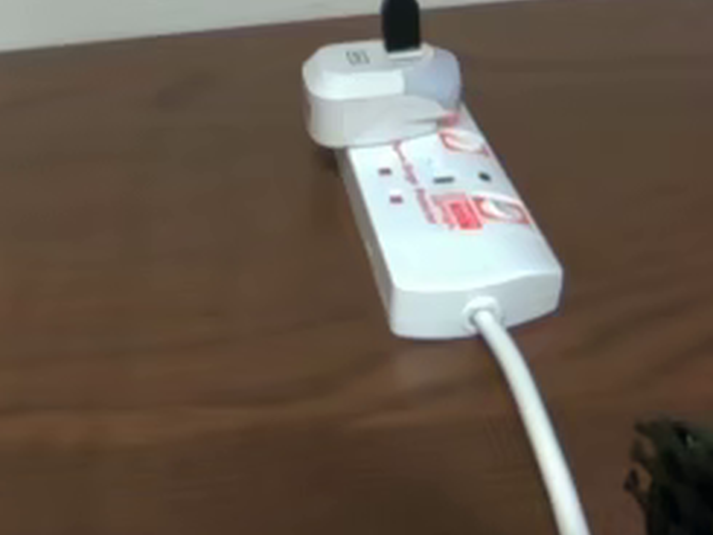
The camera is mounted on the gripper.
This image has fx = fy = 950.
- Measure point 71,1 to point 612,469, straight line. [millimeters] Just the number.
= 422
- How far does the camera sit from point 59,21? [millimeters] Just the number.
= 571
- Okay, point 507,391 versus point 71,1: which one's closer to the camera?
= point 507,391
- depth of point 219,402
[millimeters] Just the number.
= 327
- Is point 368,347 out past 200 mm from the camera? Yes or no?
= yes
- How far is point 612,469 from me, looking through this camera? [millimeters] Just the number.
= 314
